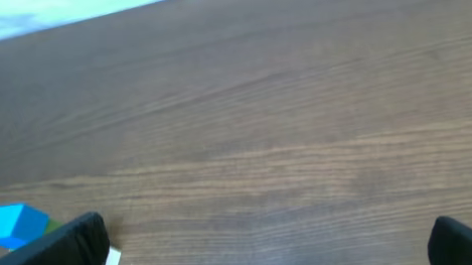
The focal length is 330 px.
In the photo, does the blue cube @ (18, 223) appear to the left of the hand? yes
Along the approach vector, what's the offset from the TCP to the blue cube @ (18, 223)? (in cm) 10.6cm
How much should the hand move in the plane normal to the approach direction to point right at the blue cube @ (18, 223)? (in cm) left 18.7cm, then down 10.1cm
